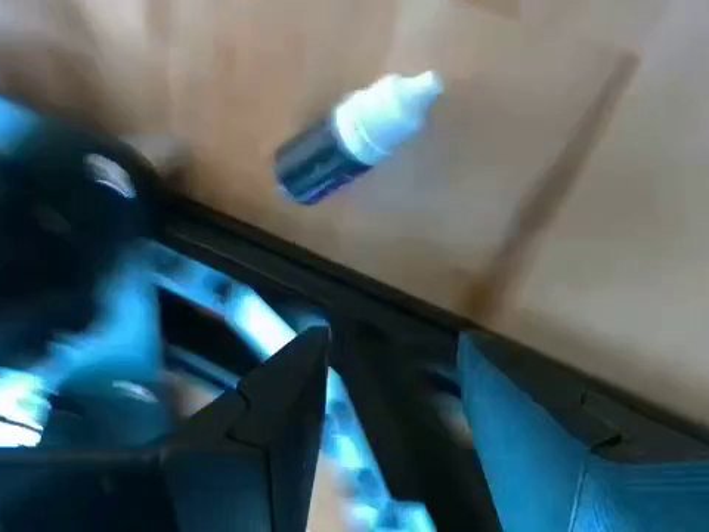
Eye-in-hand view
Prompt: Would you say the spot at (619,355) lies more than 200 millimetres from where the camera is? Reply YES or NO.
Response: NO

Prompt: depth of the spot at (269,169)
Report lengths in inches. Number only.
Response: 5.6

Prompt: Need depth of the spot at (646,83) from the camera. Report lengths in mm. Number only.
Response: 97

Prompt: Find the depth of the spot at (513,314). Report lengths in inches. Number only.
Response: 5.4

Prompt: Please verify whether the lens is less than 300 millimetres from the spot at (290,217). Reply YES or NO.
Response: YES

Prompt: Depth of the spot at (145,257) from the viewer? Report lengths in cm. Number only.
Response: 15.3

